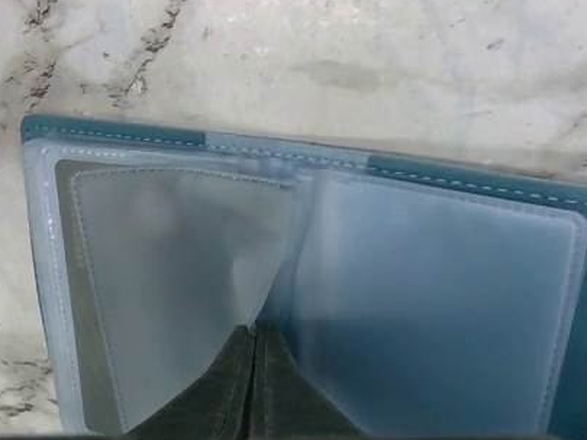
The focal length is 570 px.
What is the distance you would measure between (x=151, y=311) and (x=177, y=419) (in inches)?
2.88

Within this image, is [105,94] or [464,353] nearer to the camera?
[464,353]

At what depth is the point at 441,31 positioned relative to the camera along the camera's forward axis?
118 millimetres

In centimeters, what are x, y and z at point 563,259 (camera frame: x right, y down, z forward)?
(5.2, 0.8, 11.1)

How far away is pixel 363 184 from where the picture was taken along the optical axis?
0.409ft

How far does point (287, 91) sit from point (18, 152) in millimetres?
88

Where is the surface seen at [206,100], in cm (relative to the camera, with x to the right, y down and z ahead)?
(-2.1, -2.9, 14.1)

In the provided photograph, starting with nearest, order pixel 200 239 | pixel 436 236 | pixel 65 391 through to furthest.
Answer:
1. pixel 436 236
2. pixel 200 239
3. pixel 65 391

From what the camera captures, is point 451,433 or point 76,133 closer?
point 451,433

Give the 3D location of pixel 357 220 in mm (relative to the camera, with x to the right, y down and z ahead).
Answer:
(14, 0, 127)

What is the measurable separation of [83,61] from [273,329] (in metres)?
0.085

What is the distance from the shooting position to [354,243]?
0.421 feet

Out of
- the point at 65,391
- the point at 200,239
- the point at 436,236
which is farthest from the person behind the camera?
the point at 65,391

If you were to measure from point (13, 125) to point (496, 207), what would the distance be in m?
0.134

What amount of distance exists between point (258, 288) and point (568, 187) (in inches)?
2.85

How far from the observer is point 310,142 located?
0.438 feet

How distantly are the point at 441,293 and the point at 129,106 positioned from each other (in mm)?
91

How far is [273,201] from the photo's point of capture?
133 mm

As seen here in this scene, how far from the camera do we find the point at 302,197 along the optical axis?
13.1 cm

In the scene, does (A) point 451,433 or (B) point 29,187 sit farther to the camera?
(B) point 29,187

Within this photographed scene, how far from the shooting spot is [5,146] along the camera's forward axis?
16.9 cm

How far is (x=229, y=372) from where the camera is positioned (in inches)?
4.14

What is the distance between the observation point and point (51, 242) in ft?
0.512
